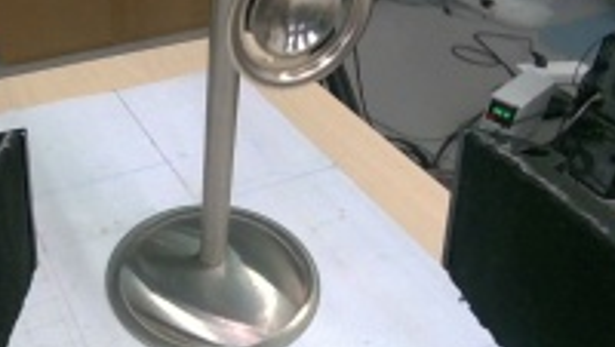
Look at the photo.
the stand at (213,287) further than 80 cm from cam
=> No
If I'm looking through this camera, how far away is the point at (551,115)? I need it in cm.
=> 196.2 cm from the camera.
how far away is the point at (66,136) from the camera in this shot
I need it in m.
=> The point at (66,136) sits about 0.576 m away.
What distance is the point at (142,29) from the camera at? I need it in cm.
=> I'd estimate 211.6 cm.
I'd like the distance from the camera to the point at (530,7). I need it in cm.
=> I'd estimate 264.7 cm.
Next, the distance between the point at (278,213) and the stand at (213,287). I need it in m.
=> Around 0.103 m, point to point.
